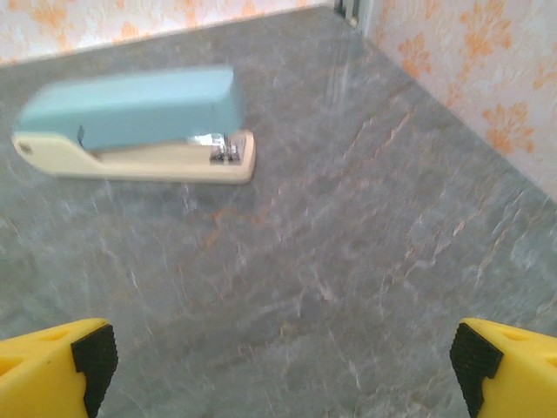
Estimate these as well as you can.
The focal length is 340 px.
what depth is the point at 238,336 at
6.7 in.

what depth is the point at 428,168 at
9.4 in.

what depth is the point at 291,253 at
7.8 in.

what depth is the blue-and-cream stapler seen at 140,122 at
7.9 in.

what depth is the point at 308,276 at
7.4 in.

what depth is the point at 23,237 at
8.1 in.

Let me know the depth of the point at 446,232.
8.1 in.

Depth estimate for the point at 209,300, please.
7.1 in.

